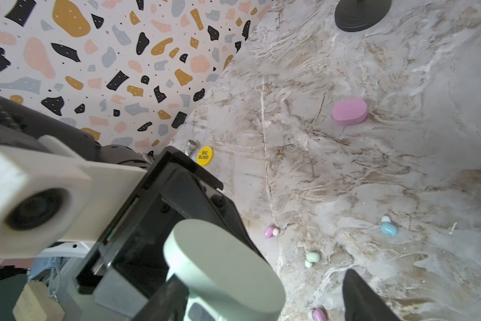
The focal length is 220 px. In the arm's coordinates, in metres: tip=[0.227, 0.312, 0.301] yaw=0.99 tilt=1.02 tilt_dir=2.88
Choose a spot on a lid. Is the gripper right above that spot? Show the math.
Lid: pixel (228, 268)
Spot straight below the gripper: (266, 282)
Error right in the image ≈ -0.011 m
Error up in the image ≈ 0.004 m
Image right, in the arm's axes = (cos(yaw), sin(yaw)) = (cos(0.99), sin(0.99)) = (0.549, 0.836)
Image up, in the arm's axes = (-sin(yaw), cos(yaw)) = (-0.836, 0.549)
Move = error right × image right + error up × image up = -0.011 × (0.549, 0.836) + 0.004 × (-0.836, 0.549) = (-0.009, -0.007) m
Target = tip + move = (0.227, 0.312) + (-0.009, -0.007) = (0.218, 0.305) m
Length of the move = √((-0.009)² + (-0.007)²) = 0.011 m
Lined up (within 0.02 m)? 0.011 < 0.02, so yes
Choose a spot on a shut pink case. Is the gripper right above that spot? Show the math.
Shut pink case: pixel (349, 110)
Spot straight below the gripper: (266, 282)
Error right in the image ≈ 0.042 m
Error up in the image ≈ 0.253 m
Image right, in the arm's axes = (cos(yaw), sin(yaw)) = (cos(0.99), sin(0.99)) = (0.549, 0.836)
Image up, in the arm's axes = (-sin(yaw), cos(yaw)) = (-0.836, 0.549)
Move = error right × image right + error up × image up = 0.042 × (0.549, 0.836) + 0.253 × (-0.836, 0.549) = (-0.188, 0.174) m
Target = tip + move = (0.227, 0.312) + (-0.188, 0.174) = (0.039, 0.486) m
Length of the move = √((-0.188)² + 0.174²) = 0.256 m
Lined up (within 0.02 m)? 0.256 ≥ 0.02, so no
